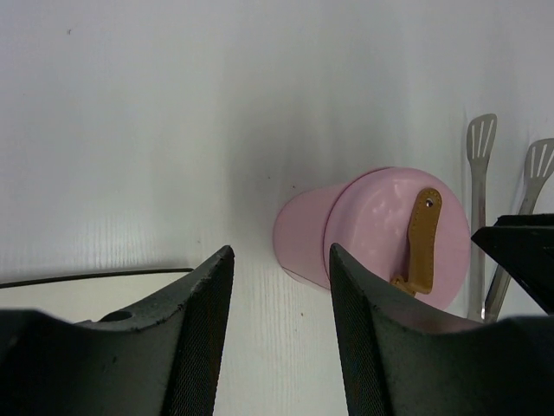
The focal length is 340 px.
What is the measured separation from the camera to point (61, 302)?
29.6 cm

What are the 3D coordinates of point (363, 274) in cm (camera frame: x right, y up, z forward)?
(2.6, -2.0, 10.6)

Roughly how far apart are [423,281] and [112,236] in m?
0.272

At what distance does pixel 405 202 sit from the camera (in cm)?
22.1

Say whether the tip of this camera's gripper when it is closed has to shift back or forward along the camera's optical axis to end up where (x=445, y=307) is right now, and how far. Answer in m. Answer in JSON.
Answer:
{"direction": "forward", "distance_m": 0.074}

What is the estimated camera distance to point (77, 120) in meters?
0.314

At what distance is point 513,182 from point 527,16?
23.6 cm

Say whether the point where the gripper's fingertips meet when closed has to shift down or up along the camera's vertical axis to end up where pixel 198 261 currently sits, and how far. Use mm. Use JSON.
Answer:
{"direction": "down", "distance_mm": 33}

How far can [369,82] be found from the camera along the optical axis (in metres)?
0.398

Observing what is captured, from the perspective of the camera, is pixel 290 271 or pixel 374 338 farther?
pixel 290 271

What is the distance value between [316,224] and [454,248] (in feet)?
0.312

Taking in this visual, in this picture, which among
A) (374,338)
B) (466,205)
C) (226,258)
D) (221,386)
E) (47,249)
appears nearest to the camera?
(374,338)

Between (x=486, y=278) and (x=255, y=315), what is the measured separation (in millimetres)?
303

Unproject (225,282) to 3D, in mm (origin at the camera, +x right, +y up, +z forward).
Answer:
(-21, -27, 126)

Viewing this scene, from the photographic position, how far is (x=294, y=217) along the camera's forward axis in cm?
30.9

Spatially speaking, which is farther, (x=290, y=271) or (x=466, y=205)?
(x=466, y=205)

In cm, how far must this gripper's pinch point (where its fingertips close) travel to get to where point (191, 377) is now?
7.5

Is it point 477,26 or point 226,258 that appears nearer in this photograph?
point 226,258

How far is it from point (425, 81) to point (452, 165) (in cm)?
10.9

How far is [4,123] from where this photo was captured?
0.298m

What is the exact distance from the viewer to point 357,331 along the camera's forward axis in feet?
0.295

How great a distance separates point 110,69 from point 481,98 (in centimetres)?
44.5

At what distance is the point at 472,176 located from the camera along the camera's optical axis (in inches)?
16.93

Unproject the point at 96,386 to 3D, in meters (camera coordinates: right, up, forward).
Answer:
(-0.026, -0.025, 0.047)

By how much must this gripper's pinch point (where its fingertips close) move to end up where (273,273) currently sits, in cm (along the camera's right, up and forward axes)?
(-0.8, -4.9, 21.0)

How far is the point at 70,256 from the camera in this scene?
0.308m

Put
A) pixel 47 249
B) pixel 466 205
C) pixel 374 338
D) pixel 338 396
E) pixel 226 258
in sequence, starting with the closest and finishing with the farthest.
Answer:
pixel 374 338, pixel 226 258, pixel 47 249, pixel 338 396, pixel 466 205
